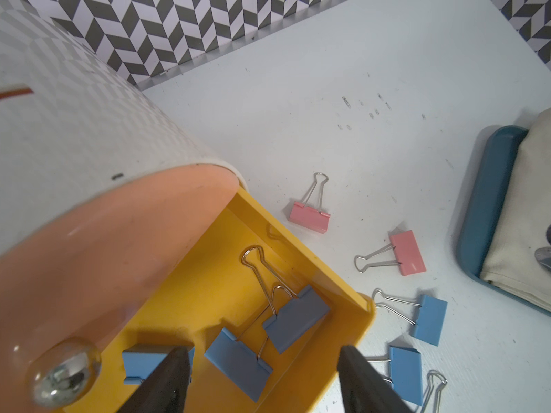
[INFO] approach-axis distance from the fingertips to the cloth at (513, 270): 16 cm.
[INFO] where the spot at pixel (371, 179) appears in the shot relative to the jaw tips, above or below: Above.
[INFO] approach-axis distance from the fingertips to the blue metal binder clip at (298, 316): 7 cm.
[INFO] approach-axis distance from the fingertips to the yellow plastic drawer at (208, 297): 9 cm.
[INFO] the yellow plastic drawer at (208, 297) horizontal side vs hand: Left.
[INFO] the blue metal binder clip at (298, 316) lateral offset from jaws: Right: 4 cm.
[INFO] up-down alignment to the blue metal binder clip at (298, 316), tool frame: Down: 6 cm.
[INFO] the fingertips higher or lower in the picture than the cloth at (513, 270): Lower.
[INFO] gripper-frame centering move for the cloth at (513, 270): Right: 32 cm, then down: 9 cm.
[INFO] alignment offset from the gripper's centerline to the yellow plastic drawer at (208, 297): Left: 4 cm, then down: 6 cm.
